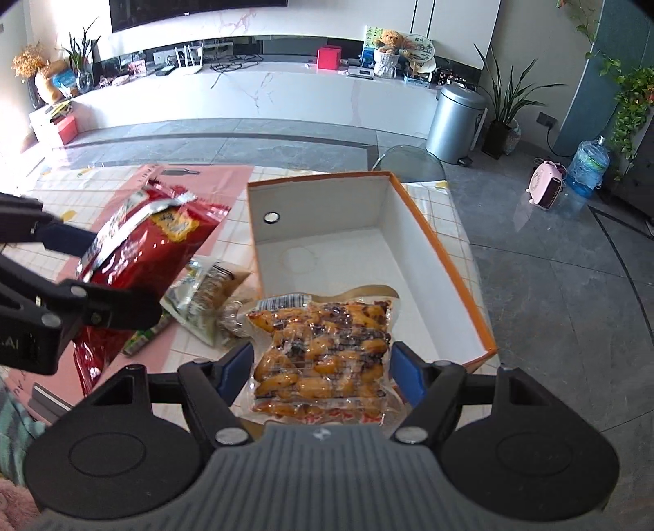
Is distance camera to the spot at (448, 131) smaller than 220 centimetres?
Yes

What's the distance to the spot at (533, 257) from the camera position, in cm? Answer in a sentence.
From the lens, the spot at (533, 257) is about 109.4 centimetres away.

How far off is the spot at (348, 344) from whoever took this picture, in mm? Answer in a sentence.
The depth of the spot at (348, 344) is 126 millimetres.

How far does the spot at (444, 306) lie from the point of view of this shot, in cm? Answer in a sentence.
The depth of the spot at (444, 306) is 34.7 centimetres.

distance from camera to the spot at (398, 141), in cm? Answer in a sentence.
The distance from the camera to the spot at (398, 141) is 154.6 centimetres.

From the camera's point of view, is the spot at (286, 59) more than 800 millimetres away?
Yes

